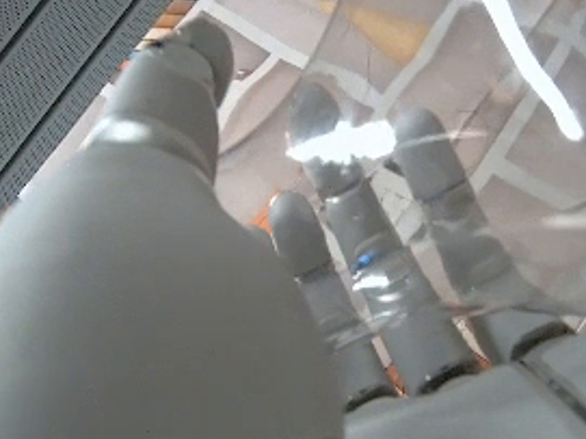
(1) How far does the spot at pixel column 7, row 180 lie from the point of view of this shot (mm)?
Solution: Depth: 1442 millimeters.
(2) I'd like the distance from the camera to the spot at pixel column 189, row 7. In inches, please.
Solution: It's about 28.3 inches away.
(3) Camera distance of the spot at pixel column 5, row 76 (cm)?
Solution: It's 130.9 centimeters away.
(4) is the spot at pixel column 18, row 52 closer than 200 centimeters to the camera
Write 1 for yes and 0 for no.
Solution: 1
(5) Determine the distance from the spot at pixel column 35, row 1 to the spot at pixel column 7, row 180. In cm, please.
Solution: About 46.8 centimeters apart.
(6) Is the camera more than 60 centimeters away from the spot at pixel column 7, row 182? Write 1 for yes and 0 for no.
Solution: 1
